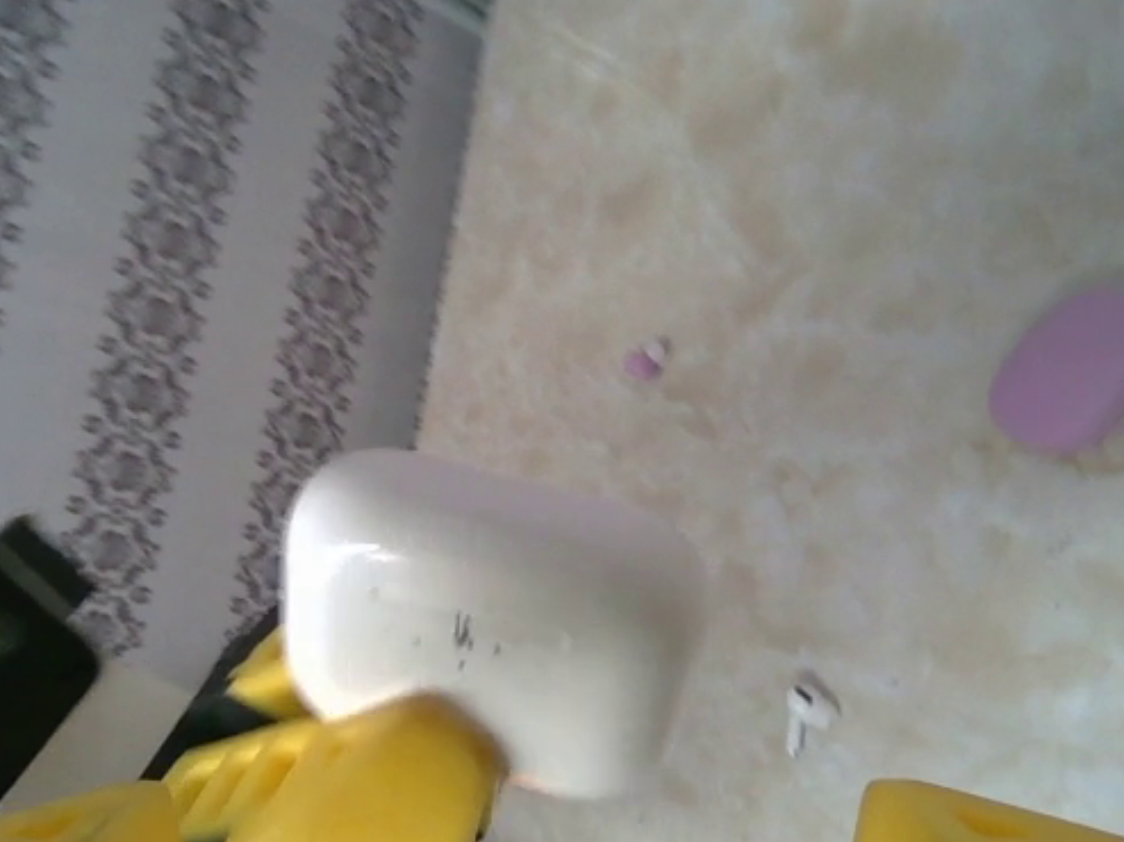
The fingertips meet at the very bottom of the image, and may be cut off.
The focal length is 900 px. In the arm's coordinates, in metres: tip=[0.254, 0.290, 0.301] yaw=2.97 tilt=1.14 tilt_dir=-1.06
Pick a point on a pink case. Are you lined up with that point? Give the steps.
Pink case: pixel (1077, 365)
Where the gripper would land if it went straight down: right of the image
Error right in the image ≈ -0.028 m
Error up in the image ≈ 0.143 m
Image right, in the arm's axes = (cos(yaw), sin(yaw)) = (cos(2.97), sin(2.97)) = (-0.985, 0.171)
Image up, in the arm's axes = (-sin(yaw), cos(yaw)) = (-0.171, -0.985)
Move = error right × image right + error up × image up = -0.028 × (-0.985, 0.171) + 0.143 × (-0.171, -0.985) = (0.003, -0.146) m
Target = tip + move = (0.254, 0.290) + (0.003, -0.146) = (0.257, 0.144) m
Length of the move = √(0.003² + (-0.146)²) = 0.146 m
Lined up (within 0.02 m)? 0.146 ≥ 0.02, so no
